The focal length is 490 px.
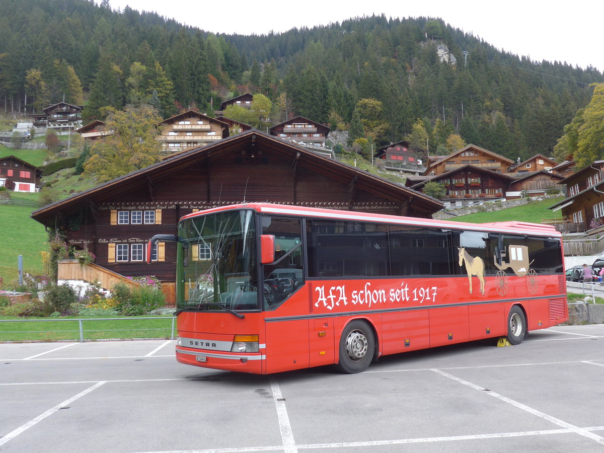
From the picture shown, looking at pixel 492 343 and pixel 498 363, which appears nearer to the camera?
pixel 498 363

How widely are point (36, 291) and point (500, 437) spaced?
99.4 feet

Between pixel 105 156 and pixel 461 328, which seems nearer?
pixel 461 328

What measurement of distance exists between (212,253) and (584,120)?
78.1 metres

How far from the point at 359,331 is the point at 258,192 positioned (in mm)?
18248

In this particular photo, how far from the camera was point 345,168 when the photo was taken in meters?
26.1

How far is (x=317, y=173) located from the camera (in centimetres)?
2772

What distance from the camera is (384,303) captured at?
33.9 ft

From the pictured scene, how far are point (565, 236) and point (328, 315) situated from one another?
149ft

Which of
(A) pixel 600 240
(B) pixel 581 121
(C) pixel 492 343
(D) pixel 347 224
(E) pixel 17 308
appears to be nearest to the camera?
(D) pixel 347 224

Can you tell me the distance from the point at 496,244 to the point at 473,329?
2533 mm

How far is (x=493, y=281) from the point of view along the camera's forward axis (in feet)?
43.4

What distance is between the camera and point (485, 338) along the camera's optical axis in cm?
1352

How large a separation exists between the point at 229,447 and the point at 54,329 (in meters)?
16.6

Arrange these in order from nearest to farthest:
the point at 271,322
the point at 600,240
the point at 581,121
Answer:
the point at 271,322
the point at 600,240
the point at 581,121

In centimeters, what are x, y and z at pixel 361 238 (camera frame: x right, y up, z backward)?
(121, -25, -1016)

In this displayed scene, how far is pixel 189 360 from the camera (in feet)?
29.7

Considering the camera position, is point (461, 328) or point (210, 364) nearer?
point (210, 364)

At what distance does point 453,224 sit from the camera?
40.9 ft

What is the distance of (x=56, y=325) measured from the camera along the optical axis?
19938 mm

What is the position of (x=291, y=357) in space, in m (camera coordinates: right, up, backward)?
(-0.18, -2.28, -8.65)

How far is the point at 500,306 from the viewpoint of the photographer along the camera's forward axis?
13.4 meters

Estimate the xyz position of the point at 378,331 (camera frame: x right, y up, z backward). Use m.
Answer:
(1.57, -2.16, -10.20)
